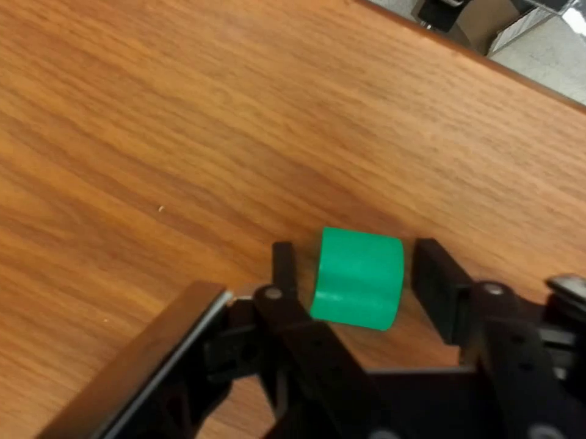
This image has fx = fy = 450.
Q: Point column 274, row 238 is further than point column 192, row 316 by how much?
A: Point column 274, row 238 is farther by 63 mm.
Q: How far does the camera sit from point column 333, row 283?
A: 157 mm.
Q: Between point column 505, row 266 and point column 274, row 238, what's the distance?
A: Roughly 88 mm in a straight line.
